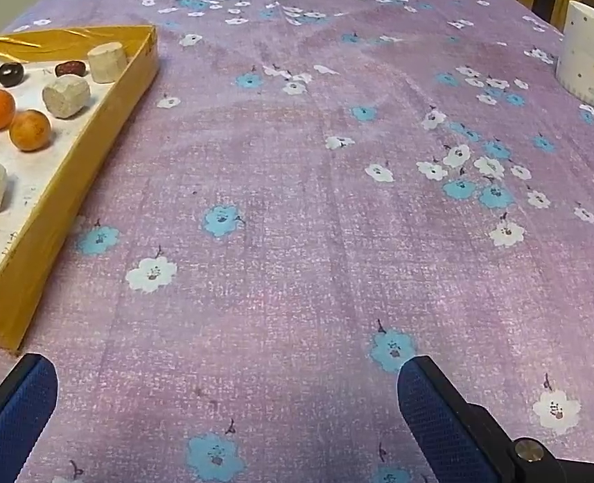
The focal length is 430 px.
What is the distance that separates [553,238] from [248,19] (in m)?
0.401

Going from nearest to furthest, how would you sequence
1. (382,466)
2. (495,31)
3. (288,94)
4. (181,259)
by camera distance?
(382,466)
(181,259)
(288,94)
(495,31)

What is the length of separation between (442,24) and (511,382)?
490mm

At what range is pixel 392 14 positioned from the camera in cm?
50.1

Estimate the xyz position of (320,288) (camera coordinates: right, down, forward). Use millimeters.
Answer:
(12, 22, 206)

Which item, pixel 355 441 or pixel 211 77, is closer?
pixel 355 441

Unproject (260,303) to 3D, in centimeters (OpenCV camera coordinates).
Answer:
(-1.7, 2.9, 19.7)

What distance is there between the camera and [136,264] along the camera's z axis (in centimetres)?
20.6

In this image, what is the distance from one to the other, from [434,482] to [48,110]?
0.354 m

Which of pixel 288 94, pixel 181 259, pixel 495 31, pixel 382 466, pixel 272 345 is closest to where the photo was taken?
pixel 382 466

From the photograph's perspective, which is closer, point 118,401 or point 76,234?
point 118,401

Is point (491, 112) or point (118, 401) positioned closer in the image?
point (118, 401)

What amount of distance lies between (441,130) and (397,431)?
0.764ft

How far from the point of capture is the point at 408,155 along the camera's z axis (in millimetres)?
286

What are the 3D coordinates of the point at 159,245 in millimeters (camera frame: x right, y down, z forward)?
(-72, 2, 216)

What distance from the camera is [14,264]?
157mm

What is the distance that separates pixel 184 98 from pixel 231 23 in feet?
0.613

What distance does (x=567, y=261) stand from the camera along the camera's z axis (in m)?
0.230

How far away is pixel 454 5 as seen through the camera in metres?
0.580

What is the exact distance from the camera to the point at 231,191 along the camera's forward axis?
0.248m

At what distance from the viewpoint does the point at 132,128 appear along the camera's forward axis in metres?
0.289

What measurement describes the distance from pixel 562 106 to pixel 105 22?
0.550m

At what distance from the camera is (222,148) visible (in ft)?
0.904
